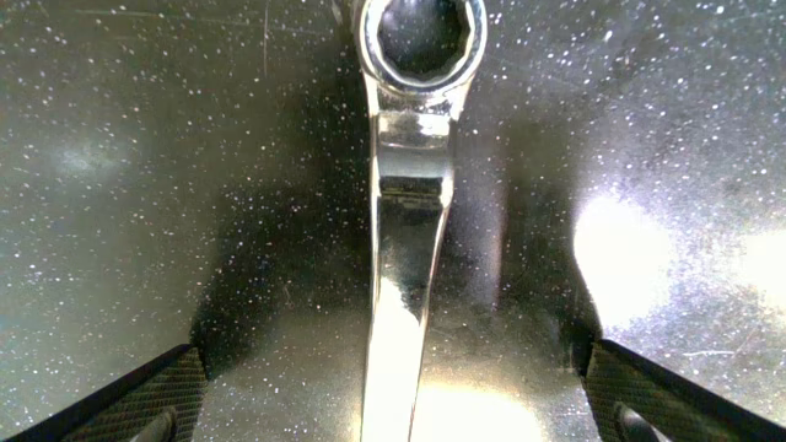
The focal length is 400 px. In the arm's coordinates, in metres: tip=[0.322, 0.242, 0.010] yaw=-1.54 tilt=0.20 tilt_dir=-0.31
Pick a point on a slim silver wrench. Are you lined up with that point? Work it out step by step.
Slim silver wrench: pixel (415, 106)
Going straight down, the gripper lands at: (385, 369)
Gap right in the image ≈ 0.007 m
Gap up in the image ≈ 0.061 m
Image right, in the arm's axes = (cos(yaw), sin(yaw)) = (cos(-1.54), sin(-1.54)) = (0.031, -1.000)
Image up, in the arm's axes = (-sin(yaw), cos(yaw)) = (1.000, 0.031)
Move = gap right × image right + gap up × image up = 0.007 × (0.031, -1.000) + 0.061 × (1.000, 0.031) = (0.061, -0.005) m
Goal = tip + move = (0.322, 0.242) + (0.061, -0.005) = (0.383, 0.237) m
Length of the move = √(0.061² + (-0.005)²) = 0.061 m
Lined up (within 0.02 m)? 0.061 ≥ 0.02, so no
